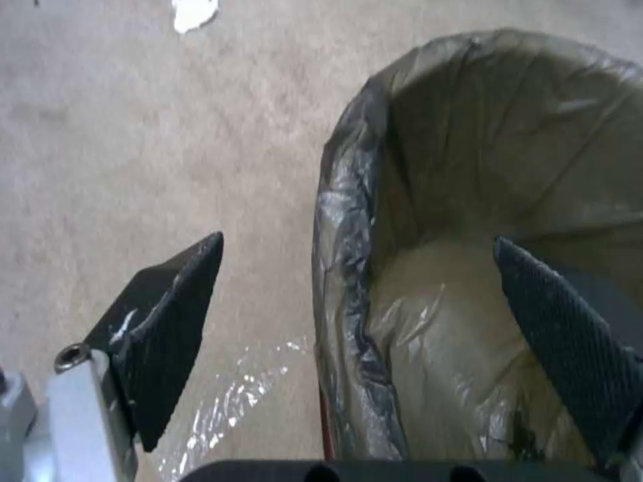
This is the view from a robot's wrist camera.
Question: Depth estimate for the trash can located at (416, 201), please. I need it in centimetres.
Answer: Close to 28.6 cm.

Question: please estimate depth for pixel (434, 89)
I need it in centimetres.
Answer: It's roughly 19.9 cm from the lens.

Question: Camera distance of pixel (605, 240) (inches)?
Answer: Maybe 9.5 in.

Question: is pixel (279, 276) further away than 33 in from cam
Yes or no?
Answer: no

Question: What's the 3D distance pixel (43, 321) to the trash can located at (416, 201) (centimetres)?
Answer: Around 42.3 cm, point to point.

